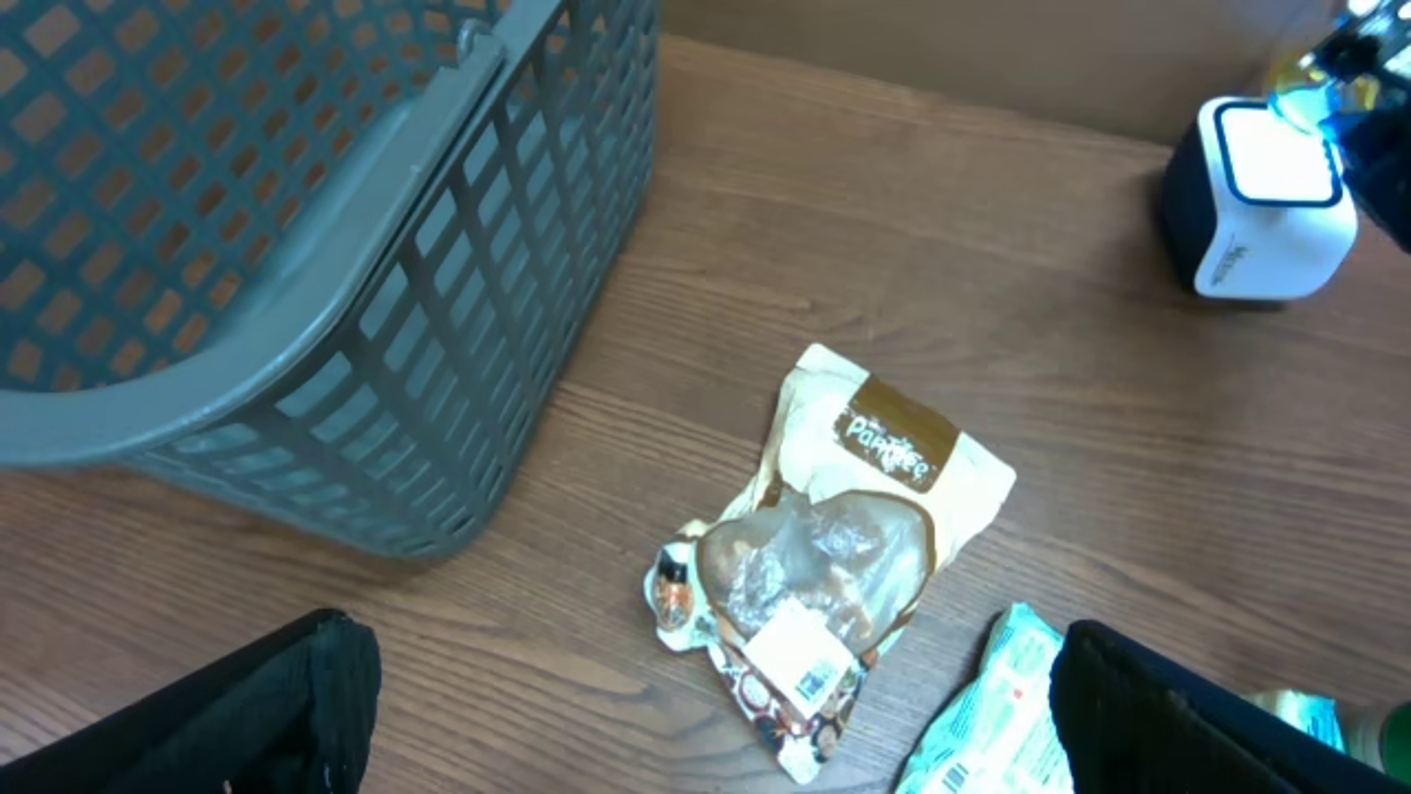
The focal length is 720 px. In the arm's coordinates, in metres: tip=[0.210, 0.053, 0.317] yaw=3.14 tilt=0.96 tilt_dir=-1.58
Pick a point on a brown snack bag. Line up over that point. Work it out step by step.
Brown snack bag: at (781, 585)
Spot straight below the gripper: (699, 759)
Gap right in the picture ≈ 0.043 m
Gap up in the picture ≈ 0.084 m
Picture right, in the arm's axes = (cos(yaw), sin(yaw)) = (cos(3.14), sin(3.14)) = (-1.000, 0.002)
Picture up, in the arm's axes = (-sin(yaw), cos(yaw)) = (-0.002, -1.000)
Move = gap right × picture right + gap up × picture up = 0.043 × (-1.000, 0.002) + 0.084 × (-0.002, -1.000) = (-0.043, -0.084) m
Goal = tip + move = (0.210, 0.053) + (-0.043, -0.084) = (0.167, -0.031) m
Distance to move = √((-0.043)² + (-0.084)²) = 0.094 m
Lined up already (within 0.02 m)? 0.094 ≥ 0.02, so no
